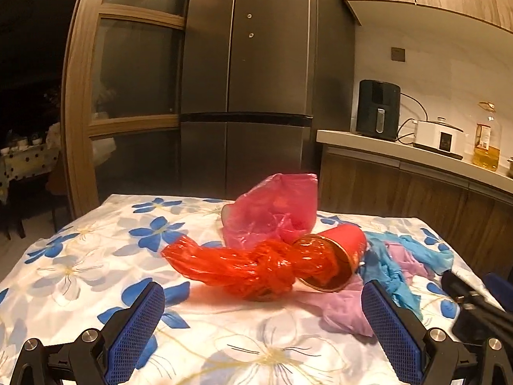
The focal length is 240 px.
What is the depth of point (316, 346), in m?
0.18
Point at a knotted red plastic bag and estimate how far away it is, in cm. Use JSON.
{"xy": [240, 264], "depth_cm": 21.2}
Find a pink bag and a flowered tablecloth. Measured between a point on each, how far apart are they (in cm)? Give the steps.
Pink bag: at (276, 208), depth ≈ 28.5 cm
Flowered tablecloth: at (225, 353), depth ≈ 16.8 cm
Offset in the image plane ≈ 12.7 cm
Depth offset = 28.5 - 16.8 = 11.7 cm
Straight-line distance = sqrt(offset in the image plane^2 + depth offset^2) = sqrt(12.7^2 + 11.7^2) = 17.3 cm
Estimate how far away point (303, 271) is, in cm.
21.0
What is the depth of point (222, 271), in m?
0.20
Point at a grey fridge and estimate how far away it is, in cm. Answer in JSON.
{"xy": [248, 77], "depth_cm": 83.7}
